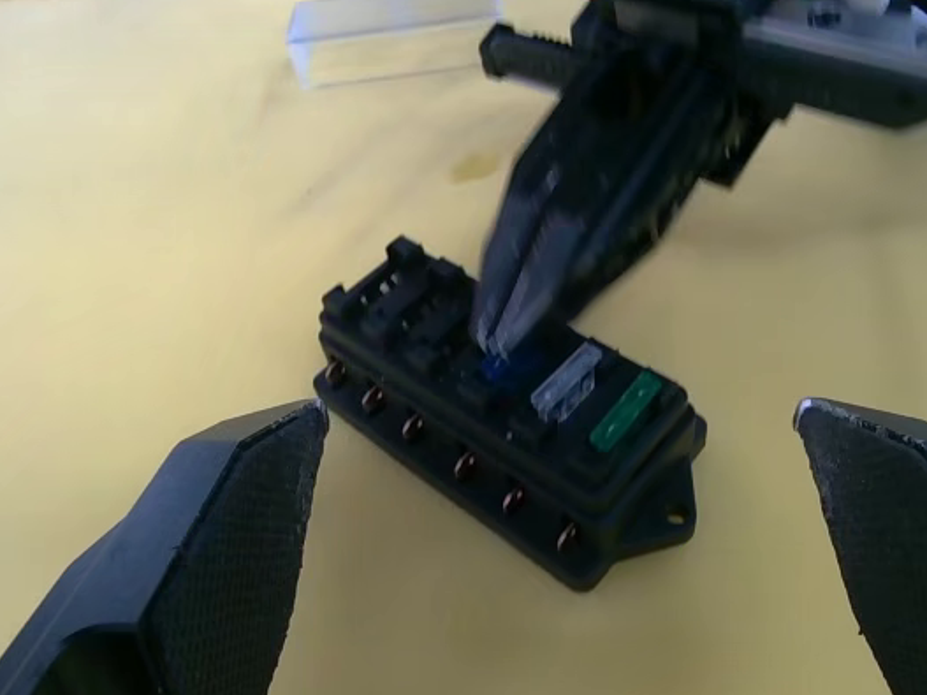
<question>how long is the black slotted fuse box @ column 563, row 446 actually, not in the image
In millimetres, please.</question>
<answer>Approximately 104 millimetres</answer>
<question>From this photo, how wide is the black slotted fuse box @ column 563, row 446 in millimetres?</question>
<answer>Approximately 50 millimetres</answer>
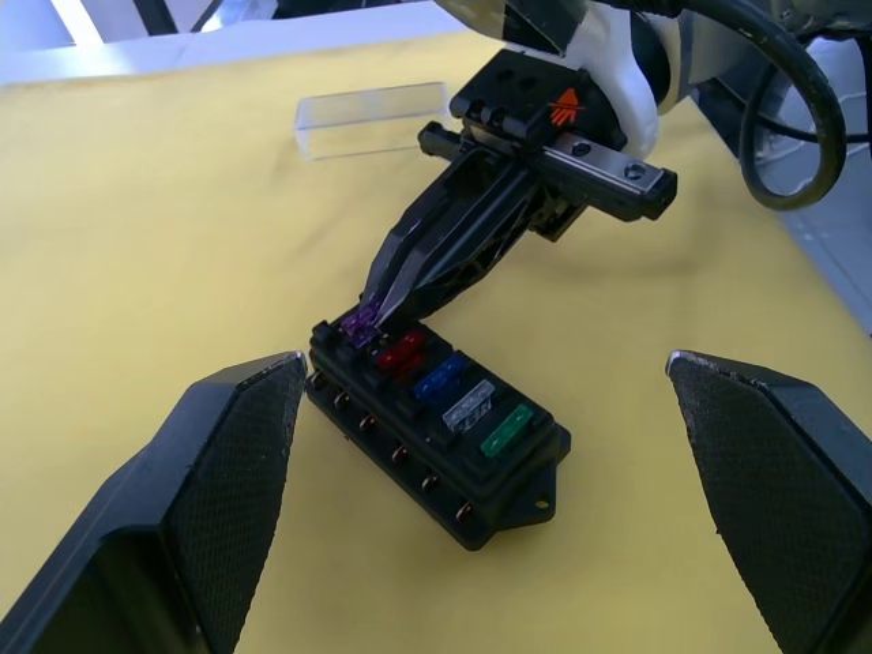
<question>how long is the black fuse box @ column 468, row 443 actually, not in the image
In millimetres, please.</question>
<answer>Approximately 99 millimetres</answer>
<question>From this photo, how wide is the black fuse box @ column 468, row 443 in millimetres?</question>
<answer>Approximately 48 millimetres</answer>
